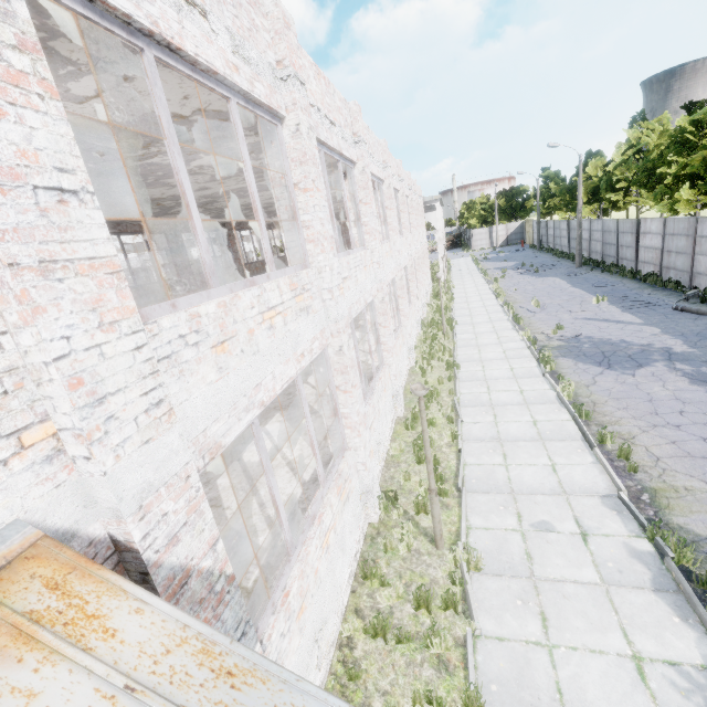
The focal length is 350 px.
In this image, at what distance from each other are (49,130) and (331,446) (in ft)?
20.3

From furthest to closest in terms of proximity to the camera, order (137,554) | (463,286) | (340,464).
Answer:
(463,286) → (340,464) → (137,554)

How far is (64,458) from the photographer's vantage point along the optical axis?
1.99 metres

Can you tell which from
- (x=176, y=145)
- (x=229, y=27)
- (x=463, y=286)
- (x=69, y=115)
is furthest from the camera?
(x=463, y=286)

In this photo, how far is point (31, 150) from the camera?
1.78 m

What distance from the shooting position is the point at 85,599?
1.58 metres

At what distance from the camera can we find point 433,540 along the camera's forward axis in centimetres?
683

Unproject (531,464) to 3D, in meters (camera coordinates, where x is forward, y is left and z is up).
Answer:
(8.37, -4.22, -2.63)

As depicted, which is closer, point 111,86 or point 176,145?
point 176,145

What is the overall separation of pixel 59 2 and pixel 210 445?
3.28 meters

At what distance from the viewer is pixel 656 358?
1234cm

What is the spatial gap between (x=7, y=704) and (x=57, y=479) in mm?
968

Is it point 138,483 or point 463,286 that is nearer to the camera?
point 138,483

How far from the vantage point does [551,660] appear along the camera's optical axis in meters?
4.72

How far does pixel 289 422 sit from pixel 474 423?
5367 millimetres

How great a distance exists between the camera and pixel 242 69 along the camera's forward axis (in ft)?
13.7

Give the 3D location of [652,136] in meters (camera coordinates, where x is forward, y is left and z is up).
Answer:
(29.02, -24.53, 17.82)

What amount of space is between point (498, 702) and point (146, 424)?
5.44 m

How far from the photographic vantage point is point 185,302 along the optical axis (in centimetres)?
313

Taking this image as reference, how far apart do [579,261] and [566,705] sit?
1328 inches

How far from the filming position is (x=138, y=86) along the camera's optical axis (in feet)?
14.0

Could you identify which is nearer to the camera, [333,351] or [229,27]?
[229,27]

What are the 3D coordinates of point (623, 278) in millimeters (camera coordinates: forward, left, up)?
(24219, -18505, 5109)
